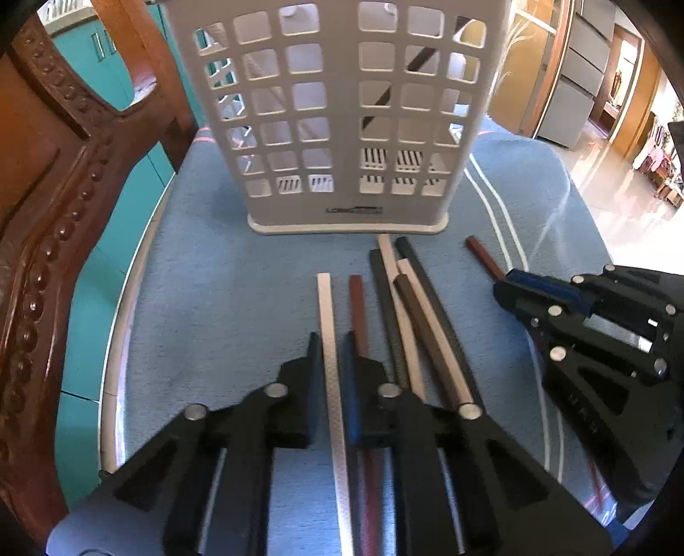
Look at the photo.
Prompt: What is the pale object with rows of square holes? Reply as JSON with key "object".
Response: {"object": "plastic basket"}

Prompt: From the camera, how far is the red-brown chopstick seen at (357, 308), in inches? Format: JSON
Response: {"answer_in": 5.0}

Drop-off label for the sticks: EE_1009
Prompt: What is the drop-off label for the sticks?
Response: EE_1009

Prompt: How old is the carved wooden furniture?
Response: The photo can't show how old it is.

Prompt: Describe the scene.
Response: Several thin sticks in cream, brown and dark colours lie on a blue surface in front of a pale plastic basket. Black gripper jaws reach in from the bottom, and another black gripper is at the right. Carved wood and teal cabinets are on the left, with a shiny floor in the background on the right.

